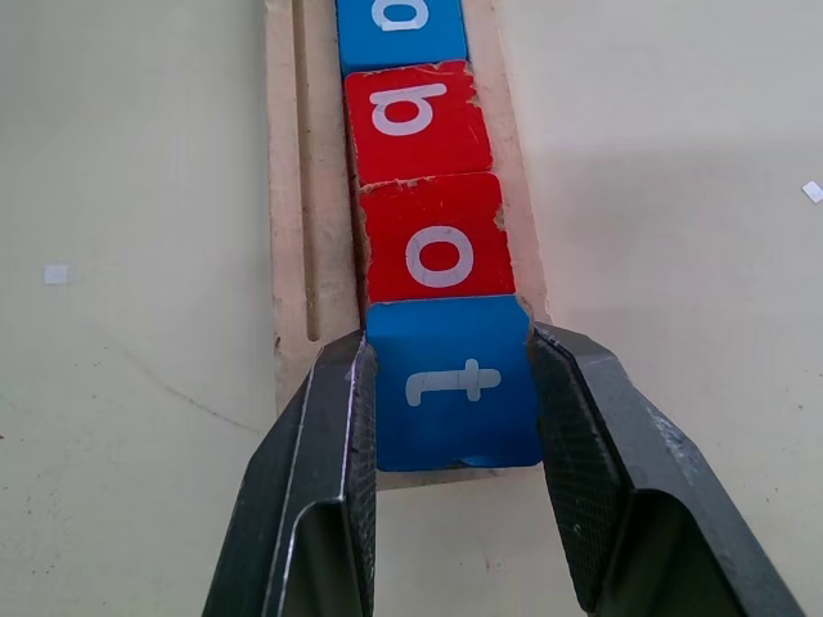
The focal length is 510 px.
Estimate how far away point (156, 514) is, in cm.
10.3
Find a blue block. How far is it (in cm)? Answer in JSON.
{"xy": [441, 347], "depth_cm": 9.4}
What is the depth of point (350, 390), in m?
0.074
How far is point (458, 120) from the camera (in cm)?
11.5
